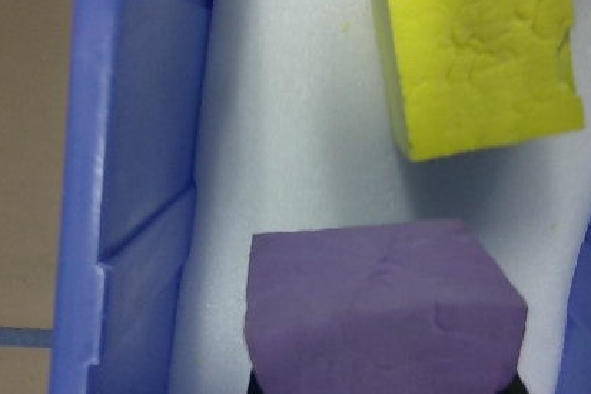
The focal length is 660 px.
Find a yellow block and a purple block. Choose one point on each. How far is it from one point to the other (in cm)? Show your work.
Yellow block: at (474, 29), depth ≈ 21.1 cm
Purple block: at (385, 330), depth ≈ 13.6 cm
Offset in the image plane ≈ 8.4 cm
Depth offset = 21.1 - 13.6 = 7.5 cm
Total distance = √(offset in the image plane² + depth offset²) = √(8.4² + 7.5²) = 11.3 cm
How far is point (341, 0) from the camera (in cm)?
26.3
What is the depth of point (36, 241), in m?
0.317
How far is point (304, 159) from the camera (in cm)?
27.4
